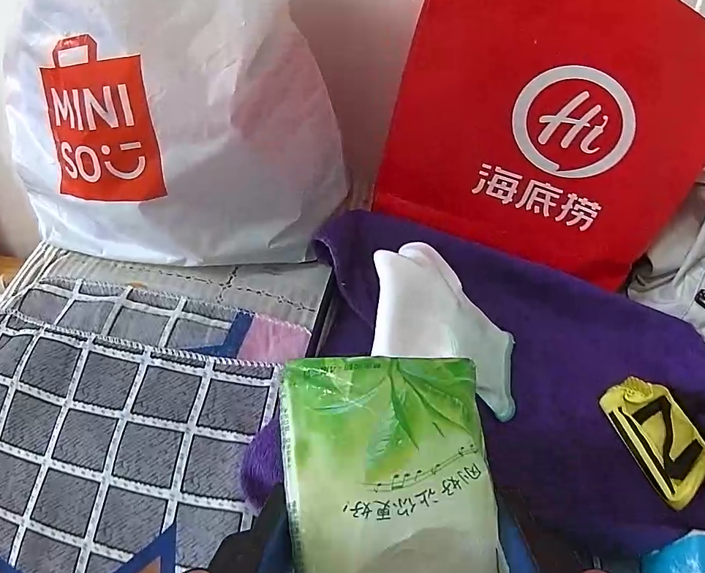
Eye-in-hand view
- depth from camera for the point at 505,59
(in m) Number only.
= 0.244
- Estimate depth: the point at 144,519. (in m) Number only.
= 0.196
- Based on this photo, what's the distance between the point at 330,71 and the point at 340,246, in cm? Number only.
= 17.6
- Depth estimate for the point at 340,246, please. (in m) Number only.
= 0.298
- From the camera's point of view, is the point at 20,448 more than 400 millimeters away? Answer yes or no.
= no
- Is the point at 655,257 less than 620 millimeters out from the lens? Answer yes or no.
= yes
